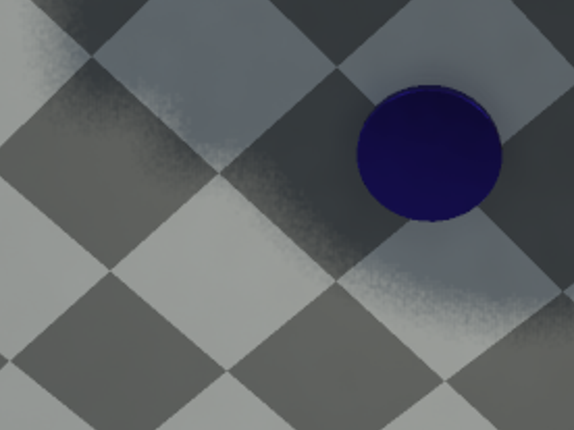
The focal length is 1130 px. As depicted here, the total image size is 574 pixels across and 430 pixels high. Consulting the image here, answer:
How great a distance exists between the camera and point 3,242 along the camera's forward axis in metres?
0.17

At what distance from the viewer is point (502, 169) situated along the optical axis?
156 millimetres

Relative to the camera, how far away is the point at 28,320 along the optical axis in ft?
0.59

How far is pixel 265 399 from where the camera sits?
0.18 meters

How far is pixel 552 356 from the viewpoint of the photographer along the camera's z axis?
0.17 meters

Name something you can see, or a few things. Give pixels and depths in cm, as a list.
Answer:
- coin [429, 152]: 15.4 cm
